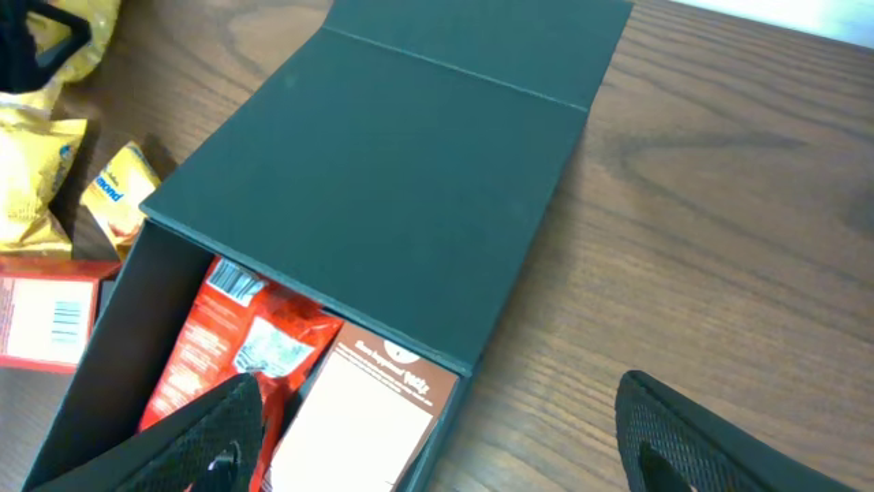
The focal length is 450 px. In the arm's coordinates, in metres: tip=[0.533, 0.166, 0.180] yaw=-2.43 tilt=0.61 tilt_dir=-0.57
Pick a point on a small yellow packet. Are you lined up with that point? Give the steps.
Small yellow packet: pixel (126, 182)
Where the gripper would land, going straight down: (479, 357)
Offset right in the picture ~ -0.258 m
Offset up in the picture ~ 0.110 m
Picture right, in the arm's axes = (cos(yaw), sin(yaw)) = (cos(-2.43), sin(-2.43)) = (-0.757, -0.653)
Picture up, in the arm's axes = (-sin(yaw), cos(yaw)) = (0.653, -0.757)
Move = offset right * picture right + offset up * picture up = -0.258 * (-0.757, -0.653) + 0.110 * (0.653, -0.757) = (0.267, 0.085) m
New position = tip + move = (0.533, 0.166) + (0.267, 0.085) = (0.800, 0.251) m
Length of the move = sqrt(0.267**2 + 0.085**2) = 0.280 m
Lined up (within 0.02 m)? 0.280 >= 0.02, so no
